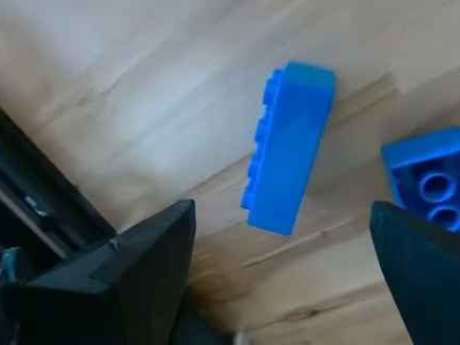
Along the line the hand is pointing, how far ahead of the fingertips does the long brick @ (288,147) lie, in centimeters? Roughly 2 cm.
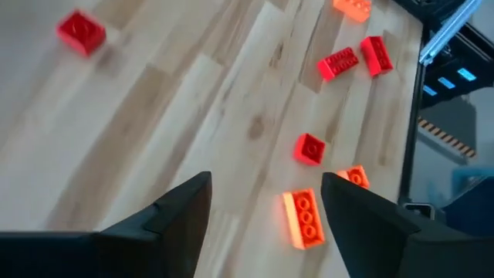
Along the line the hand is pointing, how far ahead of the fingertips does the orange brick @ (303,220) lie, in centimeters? Roughly 14 cm.
